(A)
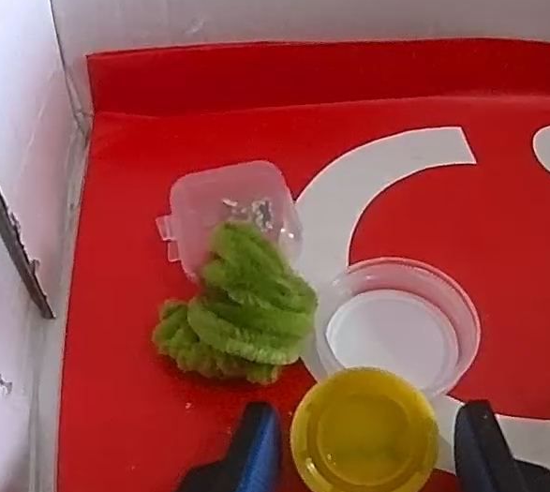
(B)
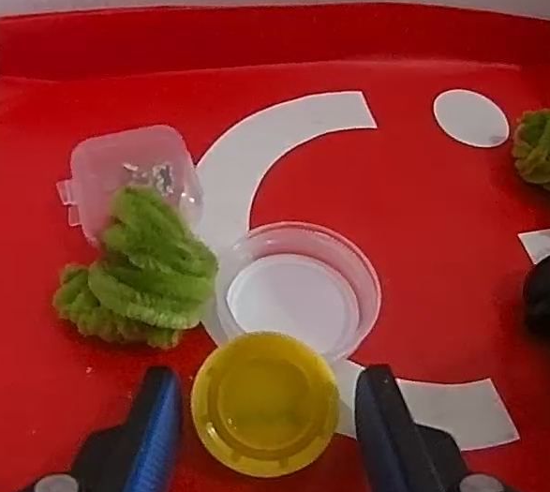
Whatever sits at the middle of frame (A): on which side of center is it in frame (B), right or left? left
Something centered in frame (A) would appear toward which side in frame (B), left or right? left
